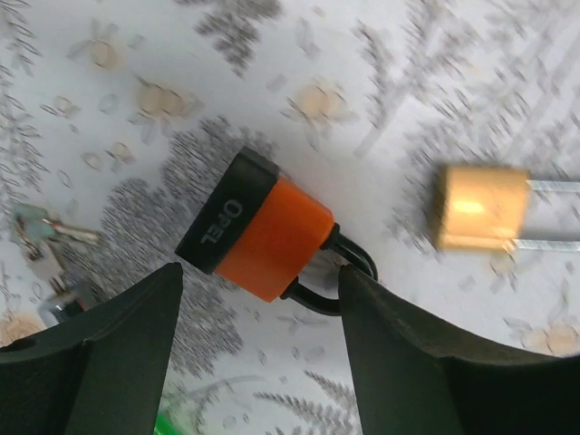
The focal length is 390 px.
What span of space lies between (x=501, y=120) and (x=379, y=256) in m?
0.064

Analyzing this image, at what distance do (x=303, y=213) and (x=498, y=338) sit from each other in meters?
0.099

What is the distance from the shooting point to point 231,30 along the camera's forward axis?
0.441 feet

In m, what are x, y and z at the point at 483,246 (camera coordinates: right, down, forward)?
(0.066, 0.010, 0.138)

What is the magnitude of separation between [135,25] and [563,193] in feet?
0.534

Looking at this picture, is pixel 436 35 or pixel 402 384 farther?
pixel 436 35

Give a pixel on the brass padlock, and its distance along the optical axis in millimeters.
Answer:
[483, 207], 132 millimeters

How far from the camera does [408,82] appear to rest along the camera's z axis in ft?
0.443

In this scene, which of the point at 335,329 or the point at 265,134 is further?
the point at 335,329

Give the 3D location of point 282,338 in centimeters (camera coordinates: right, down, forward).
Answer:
(-0.4, 5.3, 17.0)

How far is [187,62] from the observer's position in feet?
0.456

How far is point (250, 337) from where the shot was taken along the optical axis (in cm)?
17.2

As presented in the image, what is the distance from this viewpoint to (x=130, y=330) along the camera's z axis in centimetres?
9.2

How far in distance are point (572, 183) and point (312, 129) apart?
0.302 feet

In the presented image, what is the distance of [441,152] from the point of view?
0.141 metres

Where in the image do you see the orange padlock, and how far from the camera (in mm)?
(265,237), 133 mm

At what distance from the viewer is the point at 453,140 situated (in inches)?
5.49

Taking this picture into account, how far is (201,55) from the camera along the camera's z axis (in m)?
0.138
